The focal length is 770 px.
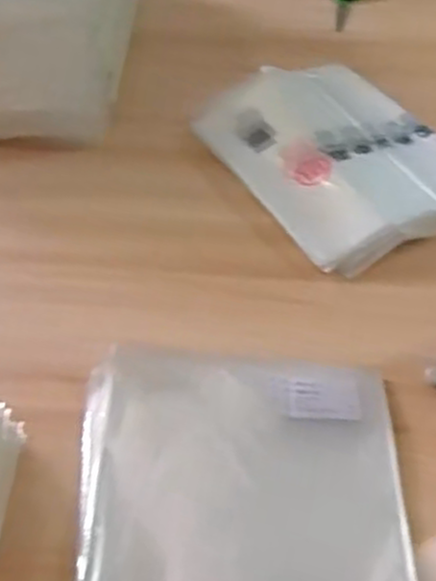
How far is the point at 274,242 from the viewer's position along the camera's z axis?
0.798 m

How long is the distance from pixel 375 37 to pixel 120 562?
2.802 ft

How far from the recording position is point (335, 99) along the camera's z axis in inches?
36.64

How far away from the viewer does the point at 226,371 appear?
67.0 centimetres

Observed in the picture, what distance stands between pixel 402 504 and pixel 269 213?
0.343 metres

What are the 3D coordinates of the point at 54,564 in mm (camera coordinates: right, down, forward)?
(-122, 204, 575)

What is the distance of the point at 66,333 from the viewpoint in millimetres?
709

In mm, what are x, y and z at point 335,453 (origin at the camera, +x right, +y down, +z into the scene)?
(94, 131, 625)

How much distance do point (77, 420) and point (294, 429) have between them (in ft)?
0.603

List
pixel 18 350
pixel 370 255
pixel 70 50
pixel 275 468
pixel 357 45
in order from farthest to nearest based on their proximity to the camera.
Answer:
pixel 357 45 → pixel 70 50 → pixel 370 255 → pixel 18 350 → pixel 275 468

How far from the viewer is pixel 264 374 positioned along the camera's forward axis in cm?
67.2

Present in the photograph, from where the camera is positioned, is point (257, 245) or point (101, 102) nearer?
point (257, 245)

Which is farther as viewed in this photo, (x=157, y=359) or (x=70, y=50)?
(x=70, y=50)

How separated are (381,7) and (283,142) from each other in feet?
1.381

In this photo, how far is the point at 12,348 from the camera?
0.695 m

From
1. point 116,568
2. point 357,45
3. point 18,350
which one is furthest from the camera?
point 357,45

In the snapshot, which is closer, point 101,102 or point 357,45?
point 101,102

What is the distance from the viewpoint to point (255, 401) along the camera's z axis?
654 millimetres

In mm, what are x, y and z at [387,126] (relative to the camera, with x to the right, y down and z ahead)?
(199, -194, 904)

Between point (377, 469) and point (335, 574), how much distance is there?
0.094 metres

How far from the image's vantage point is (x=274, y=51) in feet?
3.661

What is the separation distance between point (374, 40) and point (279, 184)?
396 mm

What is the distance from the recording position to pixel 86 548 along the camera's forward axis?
57.4 centimetres
